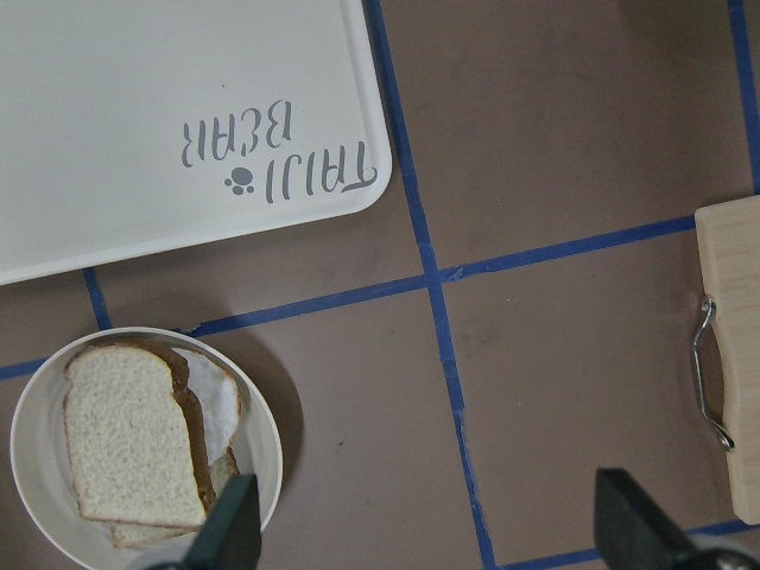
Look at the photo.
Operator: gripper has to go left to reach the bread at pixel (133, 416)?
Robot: yes
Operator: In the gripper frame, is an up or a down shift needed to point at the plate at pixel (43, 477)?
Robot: down
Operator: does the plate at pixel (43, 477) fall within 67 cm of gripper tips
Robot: yes
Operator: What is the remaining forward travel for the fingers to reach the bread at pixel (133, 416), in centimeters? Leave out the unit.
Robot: 21
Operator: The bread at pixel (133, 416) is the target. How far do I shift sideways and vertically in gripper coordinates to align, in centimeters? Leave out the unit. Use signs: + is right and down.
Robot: (-18, 6)
